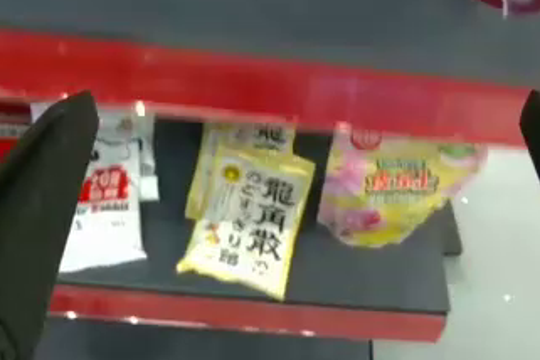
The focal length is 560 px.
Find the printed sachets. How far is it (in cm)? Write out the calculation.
Location: (251, 206)
Opposite edges: (205, 204), (297, 230)
Span in pixels = √((297 - 205)² + (230 - 204)²) = 96 px
Real span ≈ 12.2 cm
Depth = focal length · real span / span in pixels = 560 · 12.2 / 96 = 71.2 cm
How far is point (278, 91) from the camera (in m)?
0.323
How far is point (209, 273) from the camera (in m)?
0.665
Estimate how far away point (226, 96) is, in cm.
32.3
